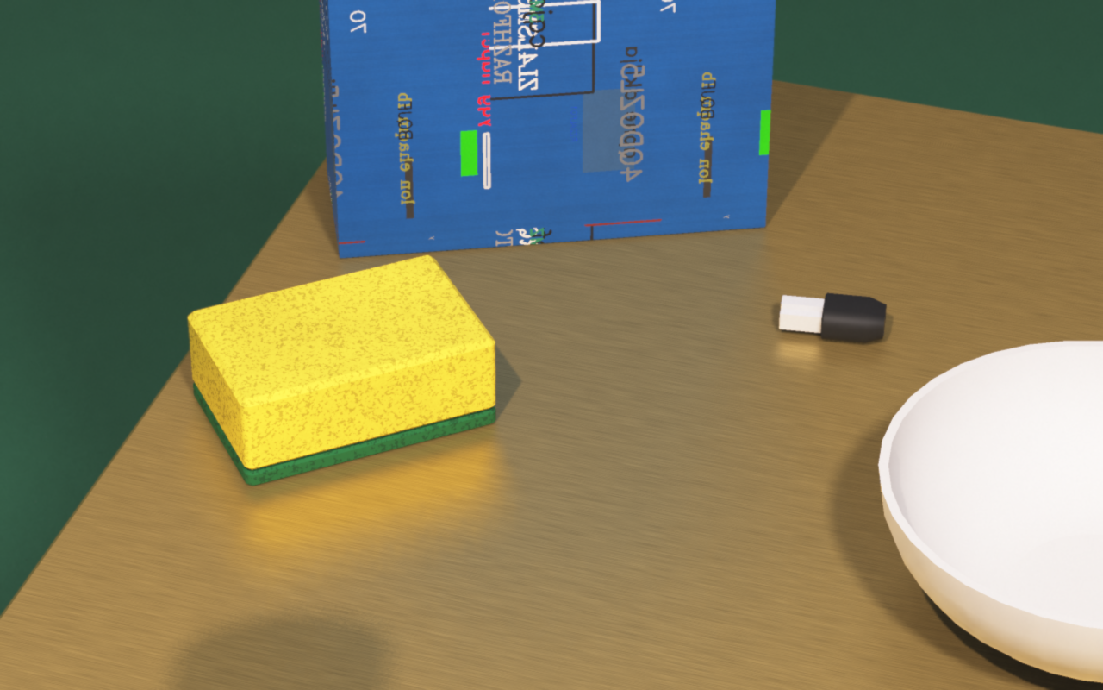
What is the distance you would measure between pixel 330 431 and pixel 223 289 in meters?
1.246

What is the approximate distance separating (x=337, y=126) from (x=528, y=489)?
6.43 inches

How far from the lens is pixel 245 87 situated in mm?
2558

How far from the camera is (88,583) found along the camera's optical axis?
1.058m

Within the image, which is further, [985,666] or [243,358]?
[243,358]

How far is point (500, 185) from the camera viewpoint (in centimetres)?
119.9

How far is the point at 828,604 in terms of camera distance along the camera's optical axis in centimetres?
104.9

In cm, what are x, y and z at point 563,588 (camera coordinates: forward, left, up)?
(105.6, -0.4, -7.8)

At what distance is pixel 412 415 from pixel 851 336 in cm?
16.3

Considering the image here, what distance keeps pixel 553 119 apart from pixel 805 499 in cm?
18.2

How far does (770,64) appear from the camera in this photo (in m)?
1.185

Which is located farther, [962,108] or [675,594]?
[962,108]

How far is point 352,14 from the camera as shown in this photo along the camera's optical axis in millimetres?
1150

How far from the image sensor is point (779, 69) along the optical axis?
2.581m

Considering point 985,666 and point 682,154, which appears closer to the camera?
point 985,666

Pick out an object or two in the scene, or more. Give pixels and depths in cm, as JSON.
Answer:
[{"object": "sponge", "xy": [341, 369], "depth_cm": 109.3}]

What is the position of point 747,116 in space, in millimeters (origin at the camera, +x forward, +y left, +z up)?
(1196, -71, 83)

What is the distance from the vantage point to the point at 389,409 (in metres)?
1.104
